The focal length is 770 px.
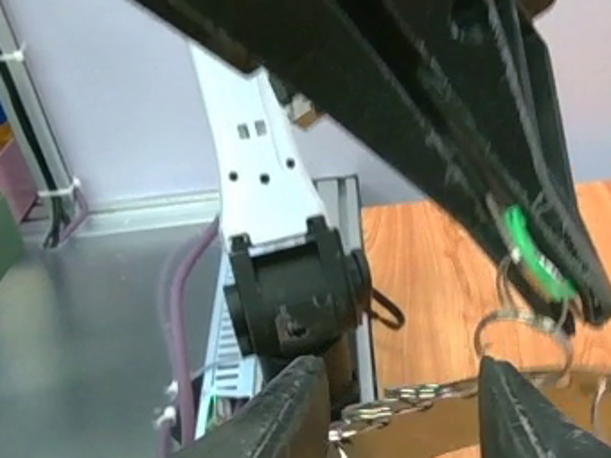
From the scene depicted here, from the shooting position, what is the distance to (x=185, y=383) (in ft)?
1.952

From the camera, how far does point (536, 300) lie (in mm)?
170

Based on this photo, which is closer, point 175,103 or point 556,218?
point 556,218

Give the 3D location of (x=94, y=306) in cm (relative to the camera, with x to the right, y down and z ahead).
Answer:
(-18.1, 6.9, 69.8)

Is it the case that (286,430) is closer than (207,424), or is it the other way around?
(286,430)

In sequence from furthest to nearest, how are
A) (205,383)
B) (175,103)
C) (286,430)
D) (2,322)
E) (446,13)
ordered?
(175,103) > (2,322) > (205,383) > (446,13) > (286,430)

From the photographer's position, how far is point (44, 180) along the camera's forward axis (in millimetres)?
801

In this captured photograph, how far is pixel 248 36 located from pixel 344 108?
0.024 metres

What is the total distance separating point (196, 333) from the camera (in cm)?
64.7

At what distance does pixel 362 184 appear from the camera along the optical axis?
81.7cm

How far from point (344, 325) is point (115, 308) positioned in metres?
0.288

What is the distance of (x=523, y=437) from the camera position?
9.4cm

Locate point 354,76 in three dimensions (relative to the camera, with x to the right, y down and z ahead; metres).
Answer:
(0.010, -0.029, 0.151)

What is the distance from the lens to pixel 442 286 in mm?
649

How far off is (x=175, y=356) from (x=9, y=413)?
0.126 metres

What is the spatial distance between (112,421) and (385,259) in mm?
268

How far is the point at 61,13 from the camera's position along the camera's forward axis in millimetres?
723

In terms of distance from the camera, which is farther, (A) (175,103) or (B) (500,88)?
(A) (175,103)

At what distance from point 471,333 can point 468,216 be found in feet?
1.481

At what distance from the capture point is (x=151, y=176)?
811 millimetres

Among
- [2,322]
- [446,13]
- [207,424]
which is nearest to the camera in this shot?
[446,13]

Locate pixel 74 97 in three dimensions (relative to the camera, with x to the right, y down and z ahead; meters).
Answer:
(-0.212, -0.121, 0.765)

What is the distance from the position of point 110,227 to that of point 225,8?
689mm
